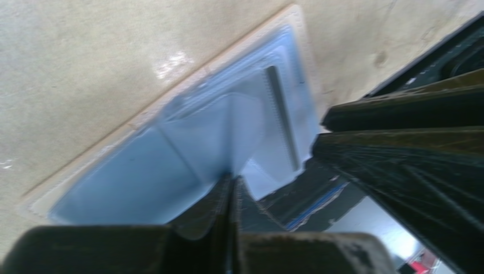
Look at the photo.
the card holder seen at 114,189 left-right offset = left 57mm
